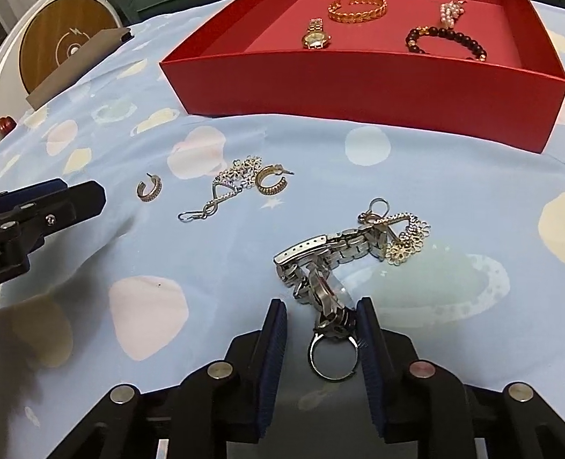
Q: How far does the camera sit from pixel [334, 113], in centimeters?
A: Approx. 17 centimeters.
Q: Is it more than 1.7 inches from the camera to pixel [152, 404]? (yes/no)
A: Yes.
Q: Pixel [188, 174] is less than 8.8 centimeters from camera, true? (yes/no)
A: No.
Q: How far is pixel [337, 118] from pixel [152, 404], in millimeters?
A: Approx. 164 millimeters.
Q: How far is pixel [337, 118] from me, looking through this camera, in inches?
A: Approx. 7 inches.
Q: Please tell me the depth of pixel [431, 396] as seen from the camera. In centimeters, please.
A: Approx. 6 centimeters.
